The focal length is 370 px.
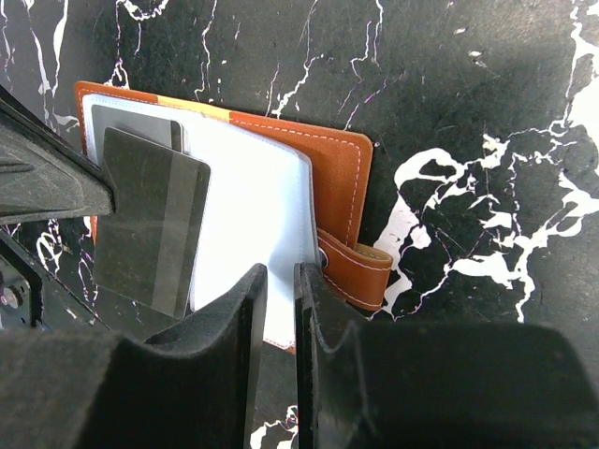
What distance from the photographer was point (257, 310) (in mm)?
115

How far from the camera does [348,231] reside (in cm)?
14.0

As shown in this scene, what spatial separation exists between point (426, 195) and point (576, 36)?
2.22 inches

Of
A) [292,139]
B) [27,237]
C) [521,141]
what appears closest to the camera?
[521,141]

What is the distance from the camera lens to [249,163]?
0.475 ft

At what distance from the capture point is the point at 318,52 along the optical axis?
0.413ft

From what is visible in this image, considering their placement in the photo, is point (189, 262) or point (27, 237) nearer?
point (189, 262)

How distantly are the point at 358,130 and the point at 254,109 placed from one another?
1.74 inches

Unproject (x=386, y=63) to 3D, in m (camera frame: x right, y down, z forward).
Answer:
(0.027, -0.053, 0.117)

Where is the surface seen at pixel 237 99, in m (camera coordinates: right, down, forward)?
(-0.025, -0.052, 0.148)

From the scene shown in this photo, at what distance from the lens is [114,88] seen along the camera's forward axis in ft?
0.579

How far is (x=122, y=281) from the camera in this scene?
19.6cm

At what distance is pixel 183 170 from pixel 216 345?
108 mm

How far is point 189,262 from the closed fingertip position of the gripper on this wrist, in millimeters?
52

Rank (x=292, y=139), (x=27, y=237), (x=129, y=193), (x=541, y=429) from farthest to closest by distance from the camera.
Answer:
(x=27, y=237) → (x=129, y=193) → (x=292, y=139) → (x=541, y=429)

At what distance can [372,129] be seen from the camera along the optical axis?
0.413 feet

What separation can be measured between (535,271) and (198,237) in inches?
5.21

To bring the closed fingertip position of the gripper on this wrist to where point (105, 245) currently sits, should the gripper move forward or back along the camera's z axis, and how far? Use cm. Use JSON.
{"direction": "forward", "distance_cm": 4.2}

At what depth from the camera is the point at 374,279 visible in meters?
0.137

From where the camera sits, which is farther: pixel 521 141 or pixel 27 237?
pixel 27 237

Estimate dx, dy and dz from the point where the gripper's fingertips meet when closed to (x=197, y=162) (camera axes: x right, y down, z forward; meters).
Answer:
(-0.035, -0.044, 0.005)

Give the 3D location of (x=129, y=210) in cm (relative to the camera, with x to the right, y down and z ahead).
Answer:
(-8.2, -0.9, 17.7)

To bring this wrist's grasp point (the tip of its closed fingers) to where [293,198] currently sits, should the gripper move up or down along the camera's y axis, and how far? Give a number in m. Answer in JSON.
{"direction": "up", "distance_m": 0.028}

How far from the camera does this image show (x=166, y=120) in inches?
6.05

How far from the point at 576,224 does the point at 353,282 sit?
0.073 metres
